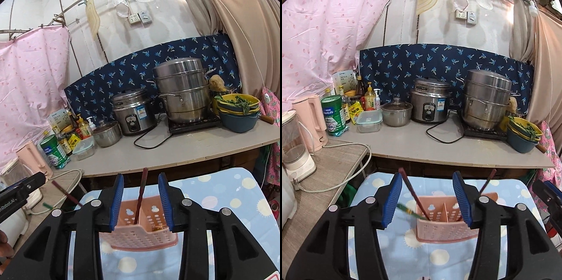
How far away does the rice cooker at (x=430, y=103) sit from the point where this was shot? Answer in m. 0.725 m
Compute the norm of the vector from the wooden side table at (x=324, y=172) to the grey counter at (x=448, y=148). Answer in m. 0.534 m
Camera distance of the wooden side table at (x=324, y=172)? Answer in m. 0.376 m
Please tell me the depth of the grey counter at (x=448, y=148) as seen from the camera. Answer in m. 0.605 m
How much extra distance from the camera does the surface at (x=530, y=180) have compared with the pink perforated utensil caddy at (x=443, y=223)? Answer in m. 0.480 m
Camera distance of the surface at (x=533, y=119)? Answer in m. 0.802 m
Estimate, in the real 3D scene, the distance from the pink perforated utensil caddy at (x=443, y=223) to the rice cooker at (x=430, y=103). Answer in m. 0.632 m
What's the camera depth reading for the surface at (x=444, y=216)? Answer in m. 0.264 m
